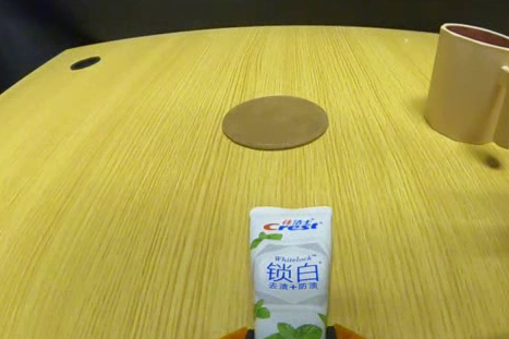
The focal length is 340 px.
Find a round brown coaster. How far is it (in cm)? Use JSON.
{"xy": [275, 122], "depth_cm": 26.7}
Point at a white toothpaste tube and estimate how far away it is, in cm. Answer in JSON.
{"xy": [288, 305], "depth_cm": 12.9}
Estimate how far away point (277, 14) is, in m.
0.479
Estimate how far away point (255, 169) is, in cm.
22.6
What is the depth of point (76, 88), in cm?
34.3
